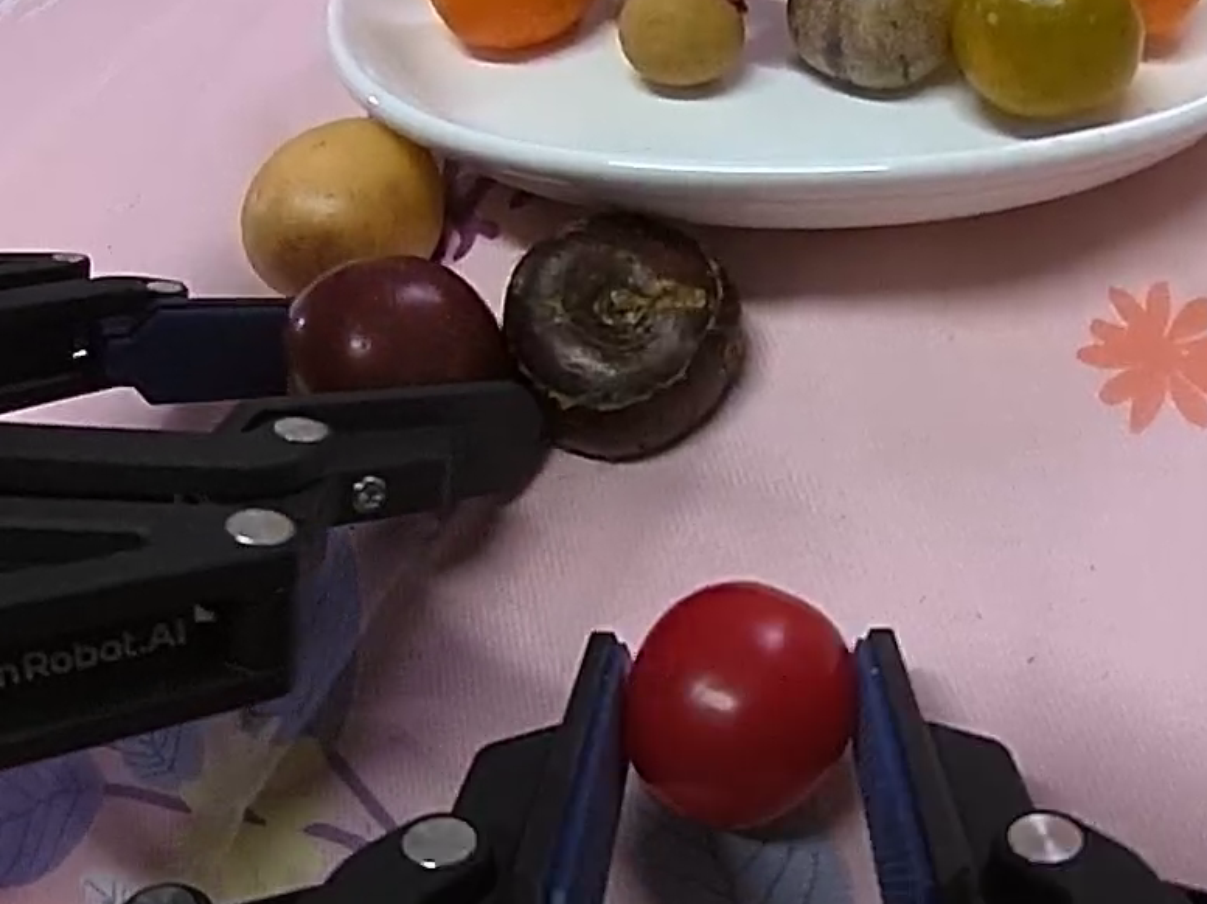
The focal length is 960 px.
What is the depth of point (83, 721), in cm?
7.2
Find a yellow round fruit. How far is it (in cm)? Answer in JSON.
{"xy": [339, 193], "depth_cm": 17.4}
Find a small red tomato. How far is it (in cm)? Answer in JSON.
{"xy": [737, 712], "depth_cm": 10.6}
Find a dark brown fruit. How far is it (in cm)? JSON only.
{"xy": [623, 320], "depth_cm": 15.6}
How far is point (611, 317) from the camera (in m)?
0.156
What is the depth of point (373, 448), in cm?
12.4
